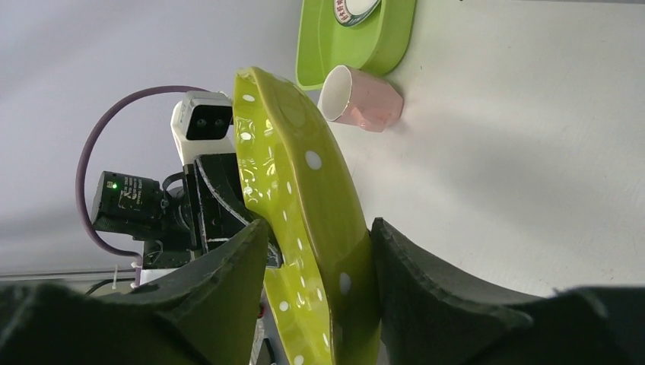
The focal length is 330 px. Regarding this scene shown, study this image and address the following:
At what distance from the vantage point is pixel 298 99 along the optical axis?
148 millimetres

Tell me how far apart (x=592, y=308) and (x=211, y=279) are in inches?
2.85

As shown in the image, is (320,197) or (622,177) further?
(622,177)

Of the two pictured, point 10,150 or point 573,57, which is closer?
point 573,57

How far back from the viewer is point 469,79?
420 millimetres

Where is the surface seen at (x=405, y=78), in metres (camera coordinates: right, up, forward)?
(0.131, 0.171, 0.523)

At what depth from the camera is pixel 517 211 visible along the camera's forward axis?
35.5 cm

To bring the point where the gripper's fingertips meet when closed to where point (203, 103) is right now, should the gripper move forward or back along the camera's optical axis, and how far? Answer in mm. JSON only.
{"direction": "forward", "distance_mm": 143}

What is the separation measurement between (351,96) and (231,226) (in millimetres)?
257

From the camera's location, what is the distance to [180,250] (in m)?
0.385

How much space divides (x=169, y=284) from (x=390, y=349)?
7.6 centimetres

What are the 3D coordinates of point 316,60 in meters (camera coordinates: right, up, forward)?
(-0.013, 0.268, 0.702)

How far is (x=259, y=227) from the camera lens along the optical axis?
129 mm

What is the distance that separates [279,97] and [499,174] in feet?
1.058

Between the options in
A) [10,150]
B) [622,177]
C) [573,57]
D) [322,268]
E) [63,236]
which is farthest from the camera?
[63,236]

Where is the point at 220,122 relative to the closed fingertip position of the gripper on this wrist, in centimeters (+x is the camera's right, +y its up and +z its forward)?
(-9.7, 7.8, 16.3)

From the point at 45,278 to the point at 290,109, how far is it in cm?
80.9

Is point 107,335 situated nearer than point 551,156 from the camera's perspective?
Yes

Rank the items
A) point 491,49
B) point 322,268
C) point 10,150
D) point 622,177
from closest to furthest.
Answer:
point 322,268 < point 622,177 < point 491,49 < point 10,150

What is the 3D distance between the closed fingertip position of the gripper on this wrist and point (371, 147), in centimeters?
44.6

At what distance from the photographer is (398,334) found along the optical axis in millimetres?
99

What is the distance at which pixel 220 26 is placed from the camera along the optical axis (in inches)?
26.19

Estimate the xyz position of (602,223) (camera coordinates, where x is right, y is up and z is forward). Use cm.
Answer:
(25.0, -3.4, 29.1)

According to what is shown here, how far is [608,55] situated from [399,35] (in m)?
0.262

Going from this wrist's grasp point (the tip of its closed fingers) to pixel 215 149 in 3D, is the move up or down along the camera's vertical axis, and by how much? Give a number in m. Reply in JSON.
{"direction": "up", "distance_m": 0.053}

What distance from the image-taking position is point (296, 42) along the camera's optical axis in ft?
2.418

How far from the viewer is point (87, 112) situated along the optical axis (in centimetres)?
62.3
